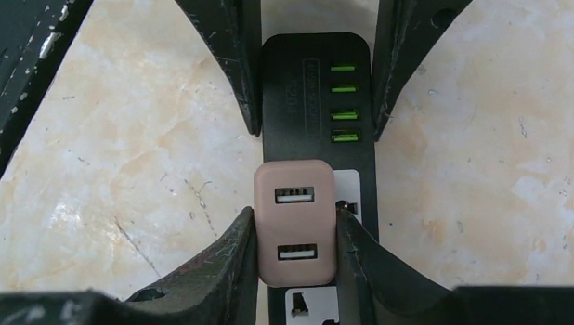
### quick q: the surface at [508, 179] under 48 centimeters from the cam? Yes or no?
yes

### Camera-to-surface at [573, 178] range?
20.2 centimeters

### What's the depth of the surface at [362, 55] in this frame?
17.3 centimeters

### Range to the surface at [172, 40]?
20.8 centimeters

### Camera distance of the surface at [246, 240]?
11.7 centimeters

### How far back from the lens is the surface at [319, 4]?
20.8 centimeters

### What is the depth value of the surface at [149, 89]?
20.7 centimeters

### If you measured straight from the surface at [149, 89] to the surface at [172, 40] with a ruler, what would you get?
2.8 centimeters

